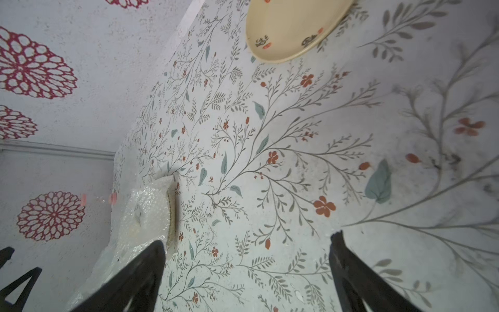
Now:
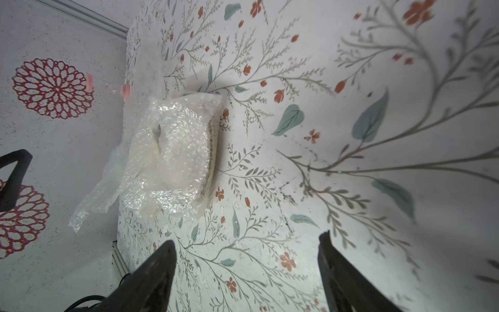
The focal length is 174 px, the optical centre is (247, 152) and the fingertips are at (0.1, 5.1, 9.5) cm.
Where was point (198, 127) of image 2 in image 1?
[161, 197]
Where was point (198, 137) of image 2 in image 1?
[162, 203]
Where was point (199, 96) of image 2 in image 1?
[160, 179]
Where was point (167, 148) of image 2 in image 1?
[145, 219]
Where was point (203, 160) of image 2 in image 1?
[166, 216]
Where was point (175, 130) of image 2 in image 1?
[148, 204]
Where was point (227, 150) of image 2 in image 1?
[181, 205]
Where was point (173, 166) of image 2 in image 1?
[149, 228]
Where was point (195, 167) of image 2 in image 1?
[162, 222]
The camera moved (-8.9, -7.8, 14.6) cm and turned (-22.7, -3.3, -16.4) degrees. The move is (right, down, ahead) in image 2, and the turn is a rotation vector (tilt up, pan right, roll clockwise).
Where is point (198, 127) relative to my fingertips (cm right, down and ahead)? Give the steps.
Match in image 1: (161, 197)
Lens distortion: small
Without the rotation = (161, 197) rotated by (22.7, 3.3, 16.4) degrees = (174, 103)
Disparity in x = 174 − 198 = -24 px
Pixels from centre = 174 − 247 = -73 px
Depth = (focal length × move right − pixels from centre × move ahead) / disparity = (174 × (-8.9) − (-73) × 14.6) / (-24) = (-1548.6 − (-1065.8)) / (-24) = -482.8 / (-24) = 20.1 cm
Right of the camera ≈ -5.7 cm
Down from the camera ≈ -2.7 cm
Offset = (right, down, depth) − fingertips = (-5.7, -2.7, 20.1) − (0.1, 5.1, 9.5) = (-5.8, -7.8, 10.6) cm
Would closing now pinch that exact spot? no
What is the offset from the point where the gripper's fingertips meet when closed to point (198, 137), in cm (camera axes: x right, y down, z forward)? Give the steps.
Match in image 1: (162, 203)
Lens distortion: small, but non-square pixels can throw off triangulation
Depth ≈ 20.4 cm
Right of the camera = (x − centre x) × depth / focal length = (198 − 247) × 20.4 / 174 = -5.7 cm
Down from the camera = (y − centre y) × depth / focal length = (137 − 152) × 20.4 / 174 = -1.8 cm
Offset = (right, down, depth) − fingertips = (-5.7, -1.8, 20.4) − (0.1, 5.1, 9.5) = (-5.8, -6.9, 10.9) cm
Would closing now pinch that exact spot? no
